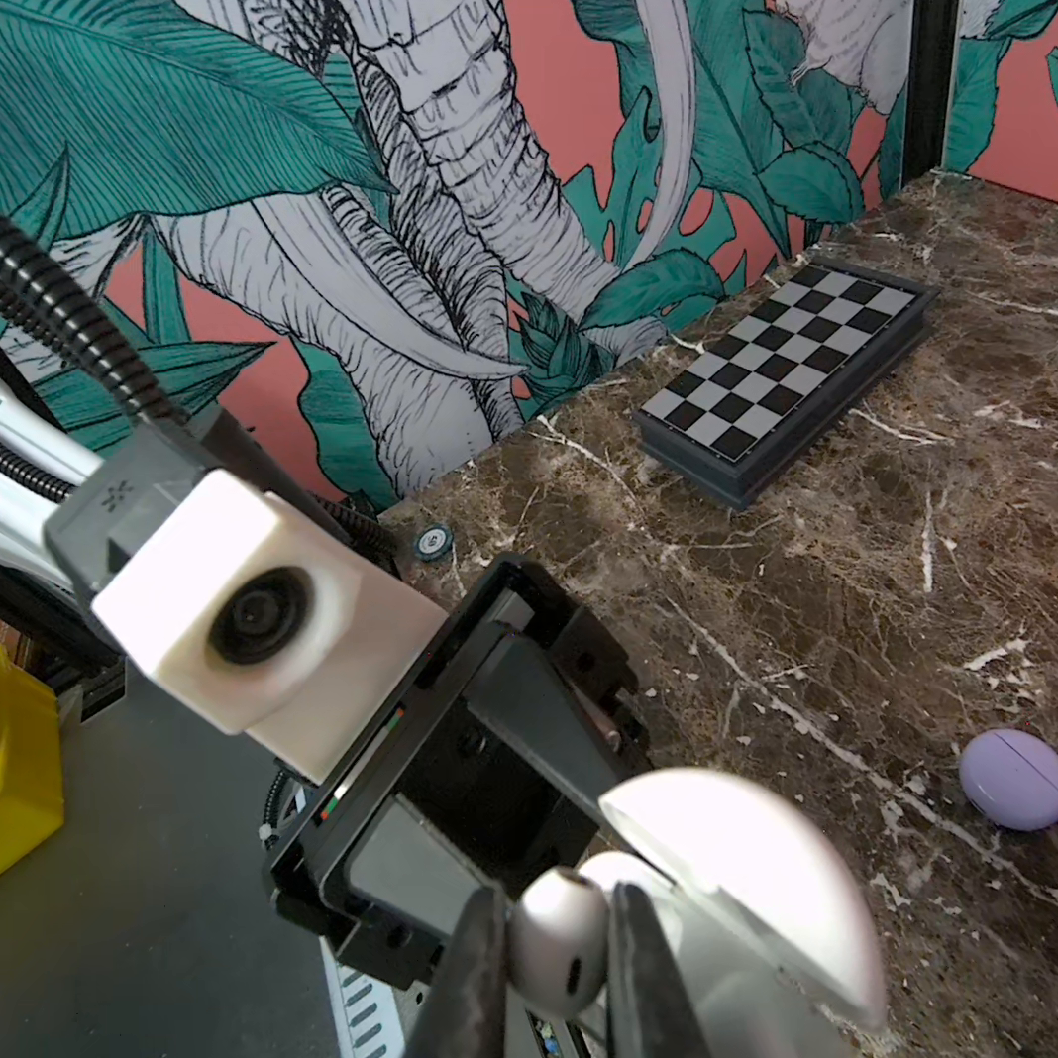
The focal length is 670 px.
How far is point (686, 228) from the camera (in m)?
0.694
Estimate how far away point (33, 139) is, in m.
0.446
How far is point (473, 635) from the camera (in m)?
0.172
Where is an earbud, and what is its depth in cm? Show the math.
Pixel: (560, 921)
Edge pixels: (508, 943), (606, 943)
Size in the image = 606 − 508 = 98 px
True size ≈ 1.2 cm
Distance from the camera = focal length × true size ÷ size in the image = 670 × 1.2 ÷ 98 = 8.2 cm
